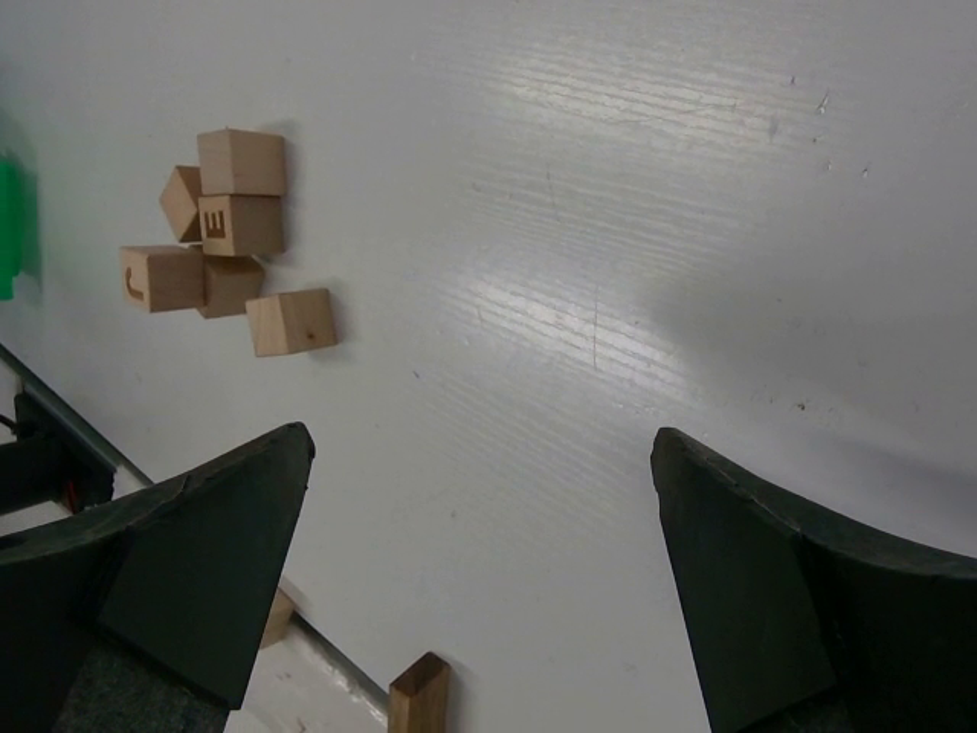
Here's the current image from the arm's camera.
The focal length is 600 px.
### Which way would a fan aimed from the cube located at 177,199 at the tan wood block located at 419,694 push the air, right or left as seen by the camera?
right

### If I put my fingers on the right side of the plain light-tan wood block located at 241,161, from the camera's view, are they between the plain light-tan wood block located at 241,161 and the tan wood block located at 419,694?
yes

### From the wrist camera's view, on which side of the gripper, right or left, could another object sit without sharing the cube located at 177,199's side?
right

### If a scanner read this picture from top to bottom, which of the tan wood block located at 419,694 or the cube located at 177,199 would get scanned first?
the cube

